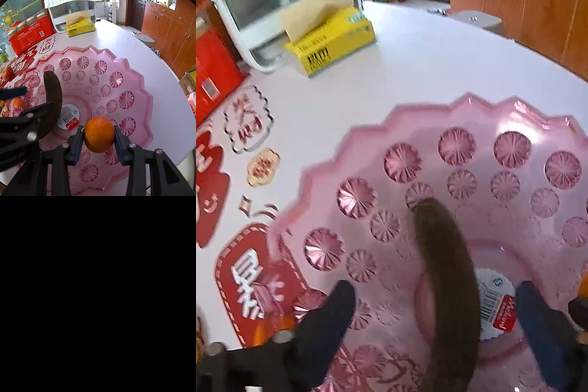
> Of the yellow tissue box located at (332, 40) and the pink scalloped fruit bowl located at (518, 129), which one is farther from the camera? Use a full sentence.
Between the pink scalloped fruit bowl located at (518, 129) and the yellow tissue box located at (332, 40), the more distant from the lens is the yellow tissue box.
> I wonder if point (367, 89) is further away from the camera than point (519, 279). True or false?
True
> Is point (522, 26) or is point (350, 145) the farther one from the camera? Use a full sentence.
In terms of distance to the camera, between point (522, 26) and point (350, 145) the larger belongs to point (522, 26).
> What's the depth to point (413, 5) in cm? Use a full sentence.
The distance between the lens and point (413, 5) is 231.4 cm.
> Which has more distance from the camera: point (315, 250) or point (357, 96)? Use a full sentence.
Of point (357, 96) and point (315, 250), the one with the larger depth is point (357, 96).
> Point (350, 145) to the pink scalloped fruit bowl located at (518, 129), how far in cm? Use a full sentence.
The Euclidean distance from point (350, 145) to the pink scalloped fruit bowl located at (518, 129) measures 12.4 cm.
